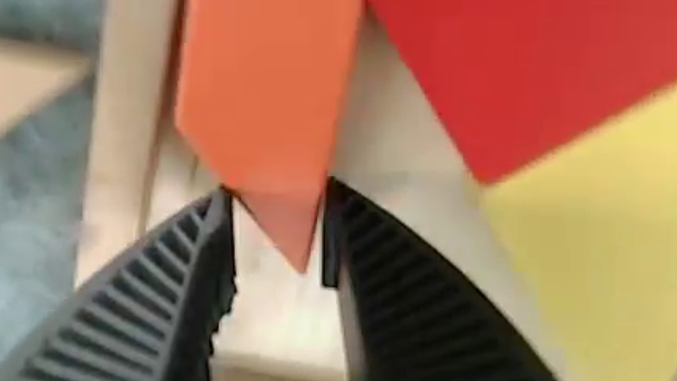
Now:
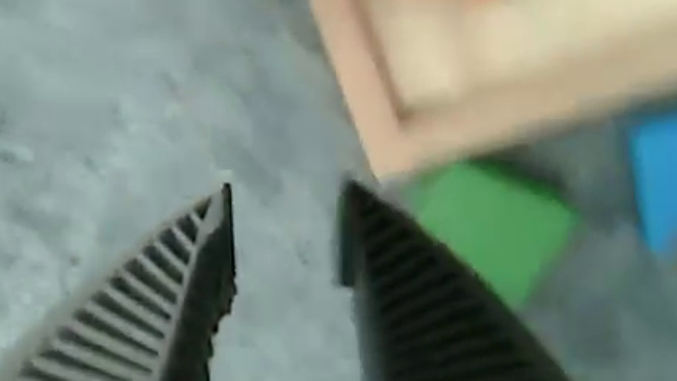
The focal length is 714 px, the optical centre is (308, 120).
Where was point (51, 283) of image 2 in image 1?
out of view
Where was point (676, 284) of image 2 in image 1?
out of view
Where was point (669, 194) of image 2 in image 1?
out of view
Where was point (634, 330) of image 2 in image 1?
out of view
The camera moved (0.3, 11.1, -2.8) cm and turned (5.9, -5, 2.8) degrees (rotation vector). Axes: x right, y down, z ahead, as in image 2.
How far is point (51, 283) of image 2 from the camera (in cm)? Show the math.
Match in image 1: out of view, so can't triangulate
Depth by eye: about 20.2 cm
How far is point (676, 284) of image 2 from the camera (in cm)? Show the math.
Match in image 1: out of view, so can't triangulate
Depth by eye: about 19.2 cm
